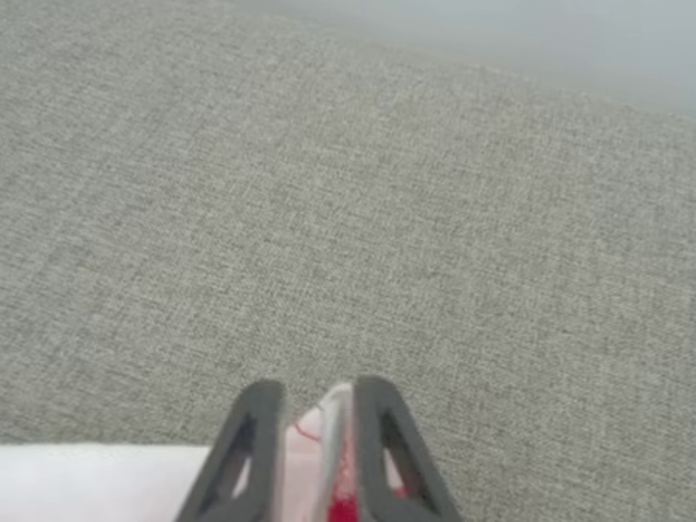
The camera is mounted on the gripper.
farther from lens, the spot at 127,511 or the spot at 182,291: The spot at 182,291.
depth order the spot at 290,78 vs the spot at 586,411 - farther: The spot at 290,78.
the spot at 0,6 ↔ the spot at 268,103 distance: 0.093 metres.
